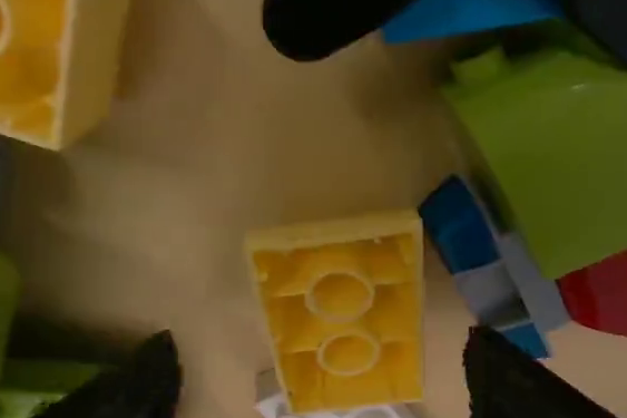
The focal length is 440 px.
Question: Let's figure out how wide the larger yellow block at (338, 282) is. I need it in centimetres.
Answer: 3.3 centimetres

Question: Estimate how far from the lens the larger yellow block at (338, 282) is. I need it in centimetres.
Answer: 9.3 centimetres

